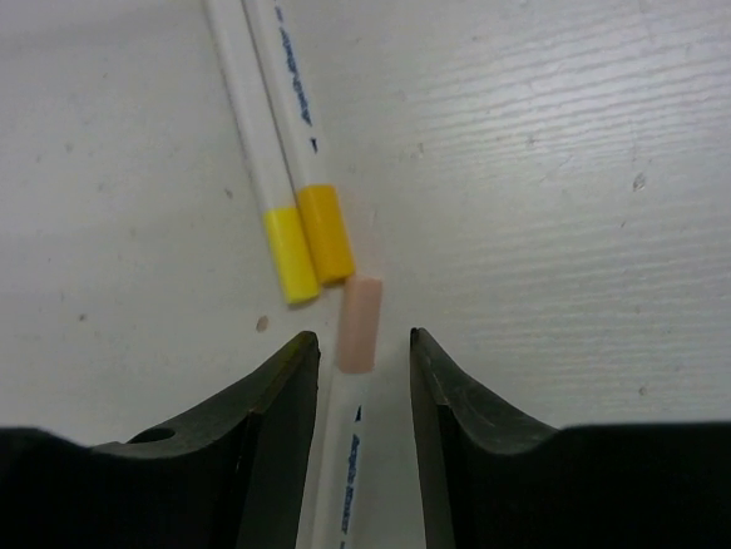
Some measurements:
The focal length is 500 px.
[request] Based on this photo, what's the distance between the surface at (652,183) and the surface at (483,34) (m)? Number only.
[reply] 0.070
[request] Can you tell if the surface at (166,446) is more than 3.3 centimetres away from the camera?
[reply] yes
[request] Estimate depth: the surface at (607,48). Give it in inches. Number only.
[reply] 5.8
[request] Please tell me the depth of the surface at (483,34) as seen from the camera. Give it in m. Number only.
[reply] 0.155
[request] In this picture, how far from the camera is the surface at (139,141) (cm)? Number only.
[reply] 17.7
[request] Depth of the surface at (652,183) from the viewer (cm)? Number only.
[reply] 14.6
